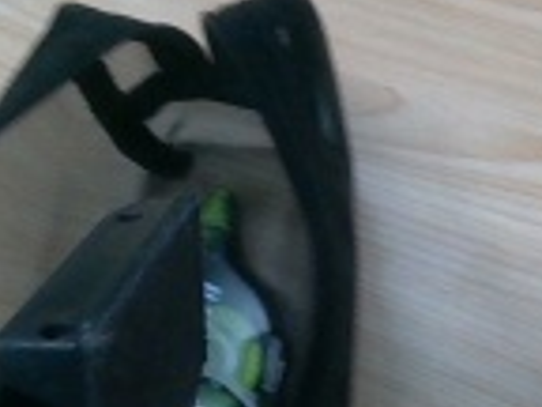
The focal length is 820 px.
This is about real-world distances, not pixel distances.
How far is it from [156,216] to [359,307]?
0.125 m

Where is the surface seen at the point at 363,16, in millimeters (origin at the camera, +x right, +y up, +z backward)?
(31, 62, -270)

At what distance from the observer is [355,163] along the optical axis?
0.238 m

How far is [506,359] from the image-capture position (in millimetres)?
198

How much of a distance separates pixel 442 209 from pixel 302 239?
0.040 meters

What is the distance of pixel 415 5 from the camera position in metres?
0.268

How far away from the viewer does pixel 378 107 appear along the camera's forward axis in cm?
24.8

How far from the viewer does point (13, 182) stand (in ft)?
0.845

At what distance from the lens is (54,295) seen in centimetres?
8.0

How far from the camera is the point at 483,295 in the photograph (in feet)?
0.683

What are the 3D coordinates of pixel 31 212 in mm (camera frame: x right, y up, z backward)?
(-69, -3, -251)

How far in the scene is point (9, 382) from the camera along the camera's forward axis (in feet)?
0.241

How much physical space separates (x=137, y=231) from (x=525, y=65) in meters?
0.185

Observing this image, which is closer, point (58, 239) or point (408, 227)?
point (408, 227)

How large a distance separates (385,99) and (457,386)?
93 mm

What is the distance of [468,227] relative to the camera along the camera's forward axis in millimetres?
220

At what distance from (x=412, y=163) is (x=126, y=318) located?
0.548 feet

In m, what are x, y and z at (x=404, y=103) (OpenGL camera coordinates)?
(0.041, 0.030, -0.247)

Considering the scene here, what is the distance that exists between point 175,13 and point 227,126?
0.058m
